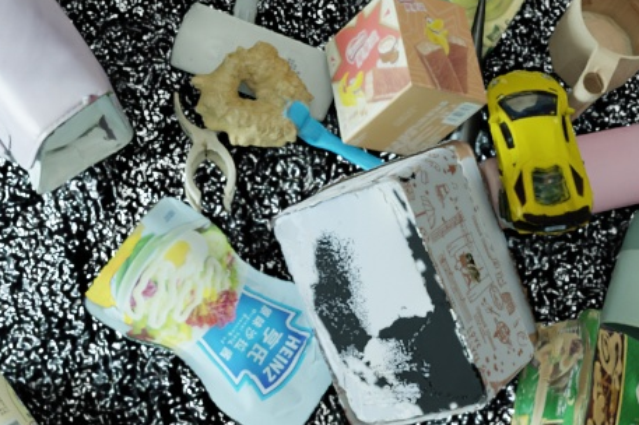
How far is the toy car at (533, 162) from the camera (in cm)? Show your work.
Edge pixels: (523, 70), (549, 234)
Real size ~ 12.9 cm
Size in pixels = sqrt((549 - 523)**2 + (234 - 70)**2) = 166 px
Focal length ~ 1280 px
Depth = focal length * real size / size in pixels = 1280 * 12.9 / 166 = 99.5 cm
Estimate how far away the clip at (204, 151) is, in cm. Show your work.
Edge pixels: (178, 94), (192, 205)
Real size ~ 8.9 cm
Size in pixels = sqrt((192 - 178)**2 + (205 - 94)**2) = 112 px
Depth = focal length * real size / size in pixels = 1280 * 8.9 / 112 = 101.7 cm
